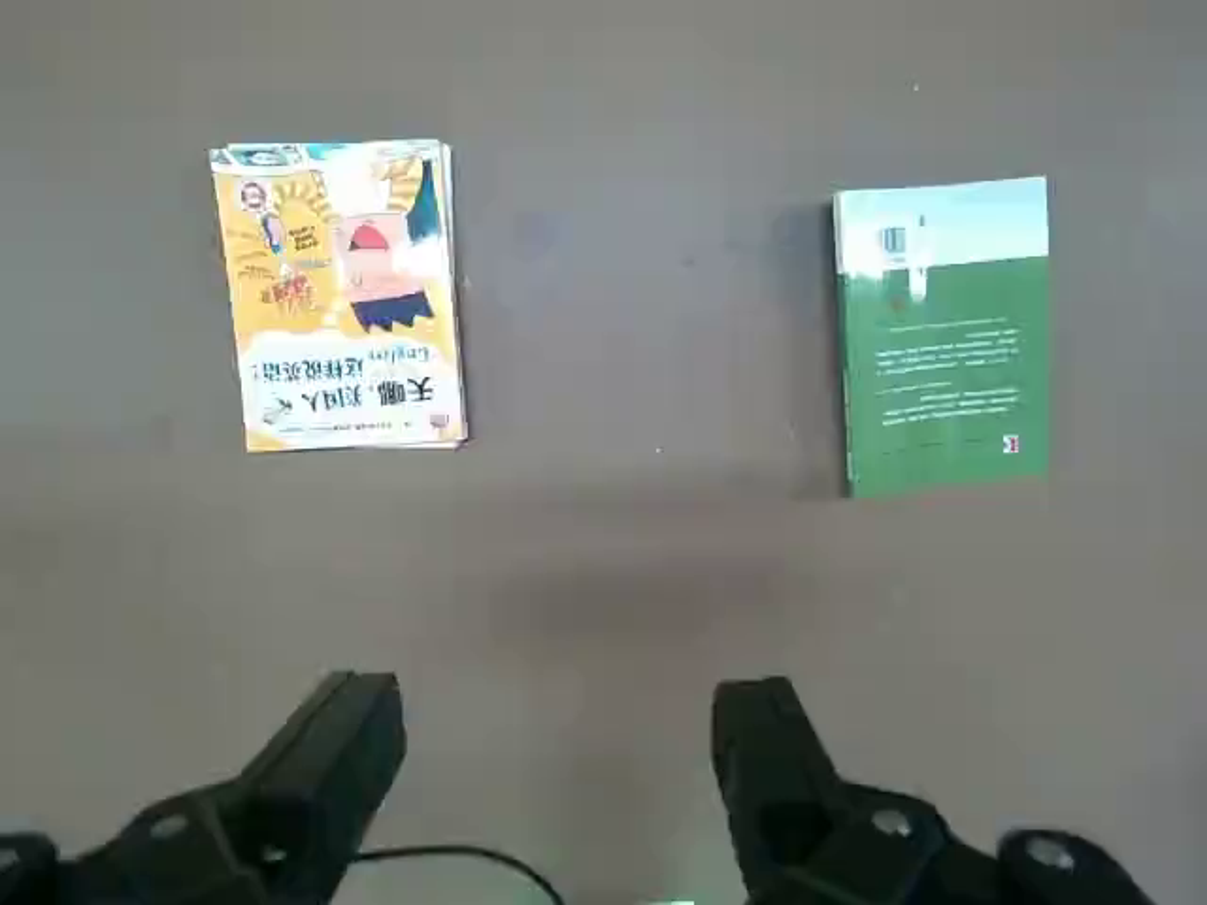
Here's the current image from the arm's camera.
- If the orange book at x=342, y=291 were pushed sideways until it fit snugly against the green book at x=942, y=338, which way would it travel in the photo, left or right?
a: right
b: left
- a
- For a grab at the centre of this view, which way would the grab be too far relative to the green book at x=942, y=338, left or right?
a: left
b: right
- a
